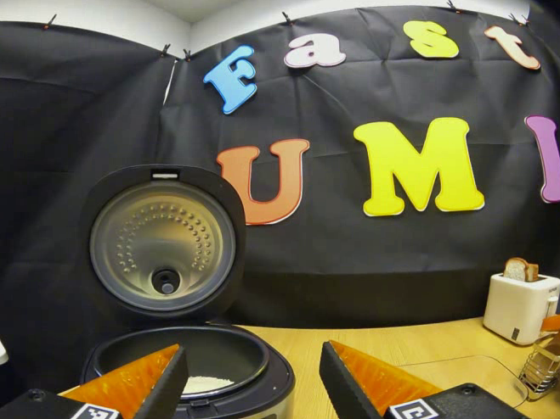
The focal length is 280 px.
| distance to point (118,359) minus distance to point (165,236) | -92 mm |
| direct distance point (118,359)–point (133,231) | 177 mm |
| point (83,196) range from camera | 725 mm |
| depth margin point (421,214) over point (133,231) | 304 mm |
